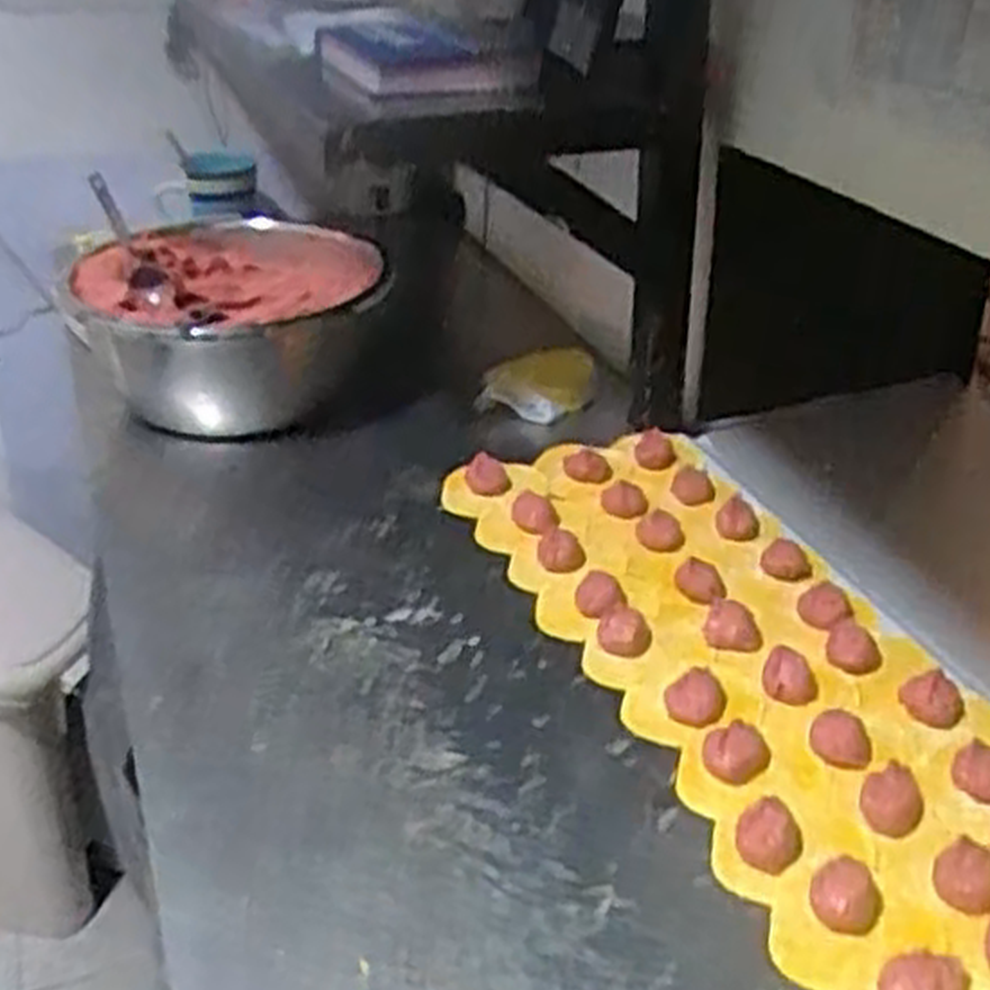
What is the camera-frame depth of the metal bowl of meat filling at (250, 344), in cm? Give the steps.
Edge pixels: (66, 308), (396, 284)
True size across the view ≈ 30.1 cm
Size in the image = √((396 − 66)² + (308 − 284)²) = 331 px
Focal length ≈ 1200 px
Depth = focal length × true size ÷ size in the image = 1200 × 30.1 ÷ 331 = 109.1 cm
